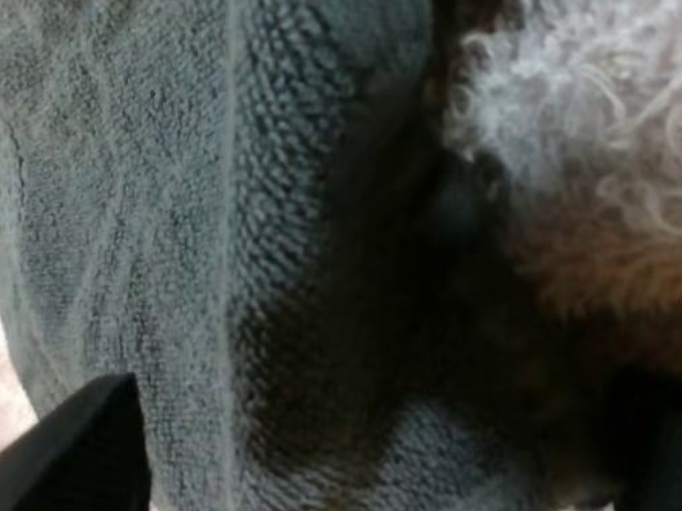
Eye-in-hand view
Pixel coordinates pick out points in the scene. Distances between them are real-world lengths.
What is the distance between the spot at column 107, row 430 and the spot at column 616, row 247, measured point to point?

The straight-line distance between the spot at column 107, row 430 and the spot at column 616, row 247 is 6.5 centimeters.

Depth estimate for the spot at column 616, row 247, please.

The picture puts the spot at column 616, row 247 at a depth of 10.1 centimeters.

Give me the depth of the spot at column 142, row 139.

The spot at column 142, row 139 is at a depth of 16.3 centimeters.

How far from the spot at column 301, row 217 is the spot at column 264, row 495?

Between the spot at column 264, row 495 and the spot at column 301, row 217, the distance is 4.8 centimeters.

